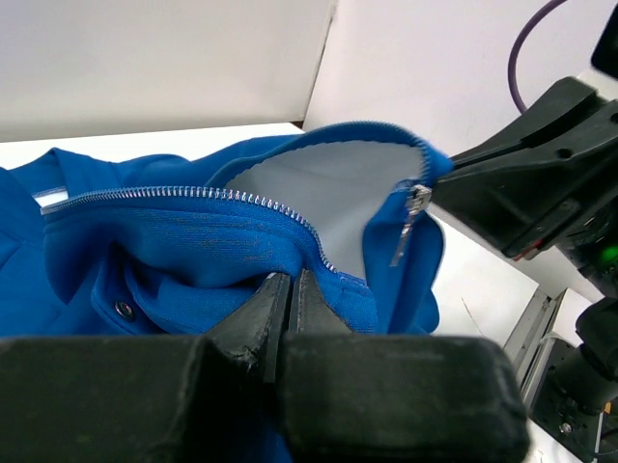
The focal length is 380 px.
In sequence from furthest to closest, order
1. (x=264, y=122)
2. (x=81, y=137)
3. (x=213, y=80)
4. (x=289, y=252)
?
(x=264, y=122) → (x=213, y=80) → (x=81, y=137) → (x=289, y=252)

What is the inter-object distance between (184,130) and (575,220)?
0.72 metres

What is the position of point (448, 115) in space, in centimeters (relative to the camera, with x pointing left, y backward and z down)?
(-29.1, -78.7, -25.0)

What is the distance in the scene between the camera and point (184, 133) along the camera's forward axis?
758 mm

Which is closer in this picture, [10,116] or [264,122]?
[10,116]

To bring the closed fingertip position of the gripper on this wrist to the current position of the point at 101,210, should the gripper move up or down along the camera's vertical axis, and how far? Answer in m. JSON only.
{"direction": "up", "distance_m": 0.026}

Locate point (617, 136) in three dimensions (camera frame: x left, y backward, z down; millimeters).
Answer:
(-159, -194, -51)

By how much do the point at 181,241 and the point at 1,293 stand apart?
30.0 centimetres

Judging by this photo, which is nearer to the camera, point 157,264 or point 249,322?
point 249,322

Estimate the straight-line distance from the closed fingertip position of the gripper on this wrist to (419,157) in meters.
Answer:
0.09

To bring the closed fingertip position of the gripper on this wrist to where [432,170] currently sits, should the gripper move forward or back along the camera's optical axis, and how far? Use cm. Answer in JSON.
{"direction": "forward", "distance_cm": 3.9}

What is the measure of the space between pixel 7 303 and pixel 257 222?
31.1cm

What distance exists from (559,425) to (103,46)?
32.13 inches

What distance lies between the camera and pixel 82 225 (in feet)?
0.47

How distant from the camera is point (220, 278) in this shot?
0.444 ft

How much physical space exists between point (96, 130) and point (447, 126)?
0.68 m

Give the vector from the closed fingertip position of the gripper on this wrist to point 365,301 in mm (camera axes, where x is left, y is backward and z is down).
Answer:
(-29, -4, 10)

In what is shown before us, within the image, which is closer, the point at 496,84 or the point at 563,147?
the point at 563,147

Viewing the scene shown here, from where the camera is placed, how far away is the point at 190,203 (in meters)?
0.13

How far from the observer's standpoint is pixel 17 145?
1.808 feet

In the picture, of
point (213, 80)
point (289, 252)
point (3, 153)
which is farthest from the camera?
point (213, 80)

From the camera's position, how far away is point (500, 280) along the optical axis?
679 mm

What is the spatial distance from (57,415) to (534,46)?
32.39 inches

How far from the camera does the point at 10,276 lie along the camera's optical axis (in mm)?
343

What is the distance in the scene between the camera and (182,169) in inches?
19.97

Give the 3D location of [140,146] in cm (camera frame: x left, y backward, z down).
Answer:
(29.7, -66.4, -15.7)

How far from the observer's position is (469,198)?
20.6 centimetres
